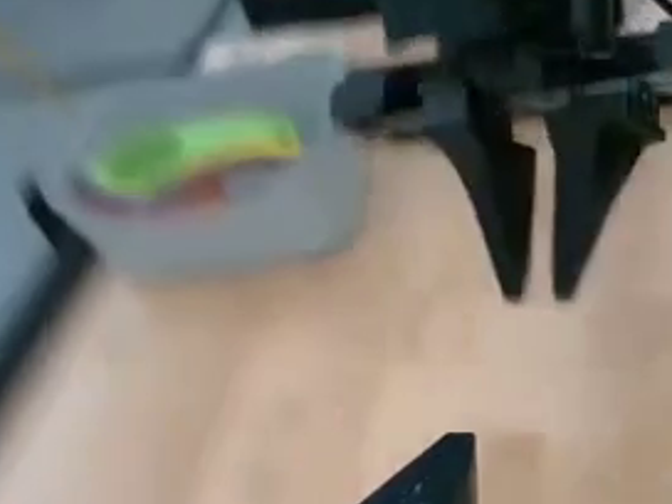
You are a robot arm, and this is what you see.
Operator: does the point at (117, 260) sit further than 1 m away from the lens
(A) No
(B) Yes
Robot: (A) No
Operator: What's the z-distance of the point at (403, 401) from the camera?
(A) 0.440 m
(B) 0.237 m
(C) 0.816 m
(D) 1.513 m
Robot: (A) 0.440 m
Operator: Tell me the distance between the point at (403, 401) and the point at (552, 117).
(A) 0.113 m
(B) 0.197 m
Robot: (B) 0.197 m
Operator: camera to the point at (18, 268) distance pls
(A) 2.197 m
(B) 3.277 m
Robot: (A) 2.197 m
Operator: The point at (154, 305) is how far from the camera?
(A) 0.332 m
(B) 1.699 m
(C) 0.986 m
(D) 0.572 m
Robot: (D) 0.572 m
